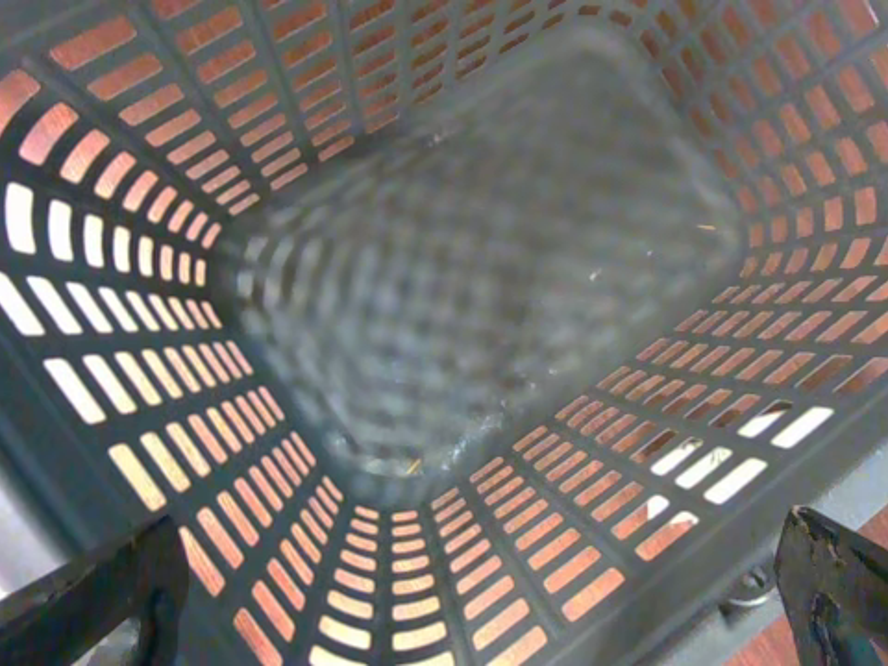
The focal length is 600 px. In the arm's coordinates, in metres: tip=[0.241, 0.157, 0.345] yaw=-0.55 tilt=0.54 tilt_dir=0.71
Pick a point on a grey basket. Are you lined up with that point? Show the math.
Grey basket: pixel (485, 278)
Where the gripper would land: (400, 406)
Gap right in the image ≈ 0.061 m
Gap up in the image ≈ 0.092 m
Image right, in the arm's axes = (cos(yaw), sin(yaw)) = (cos(-0.55), sin(-0.55)) = (0.853, -0.523)
Image up, in the arm's axes = (-sin(yaw), cos(yaw)) = (0.523, 0.853)
Move = gap right · image right + gap up · image up = 0.061 · (0.853, -0.523) + 0.092 · (0.523, 0.853) = (0.100, 0.047) m
Target = tip + move = (0.241, 0.157) + (0.100, 0.047) = (0.341, 0.204) m
Length of the move = √(0.100² + 0.047²) = 0.110 m
Lined up (within 0.02 m)? 0.110 ≥ 0.02, so no
